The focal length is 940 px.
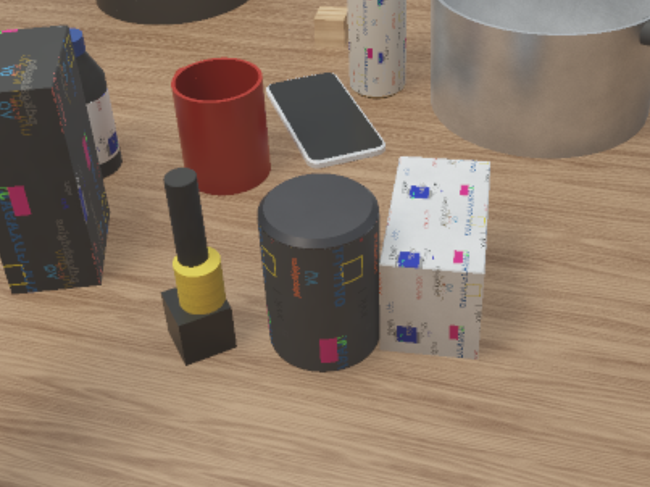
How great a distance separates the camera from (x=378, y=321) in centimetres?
60.9

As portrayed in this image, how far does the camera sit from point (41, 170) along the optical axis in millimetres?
614

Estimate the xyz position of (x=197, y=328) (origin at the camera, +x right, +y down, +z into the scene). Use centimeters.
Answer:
(-8.2, 5.4, 60.2)

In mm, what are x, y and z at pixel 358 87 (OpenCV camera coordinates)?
(32, -145, 868)

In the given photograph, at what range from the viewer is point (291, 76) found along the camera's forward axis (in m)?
0.912

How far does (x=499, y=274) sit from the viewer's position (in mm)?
673

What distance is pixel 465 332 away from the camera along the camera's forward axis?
0.596 m

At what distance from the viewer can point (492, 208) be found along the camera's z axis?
73.3cm

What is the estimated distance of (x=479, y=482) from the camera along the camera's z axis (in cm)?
53.8

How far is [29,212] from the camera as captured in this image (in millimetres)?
634

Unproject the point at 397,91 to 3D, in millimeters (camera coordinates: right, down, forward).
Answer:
(68, -142, 869)

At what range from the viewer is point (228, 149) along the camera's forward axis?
0.735m
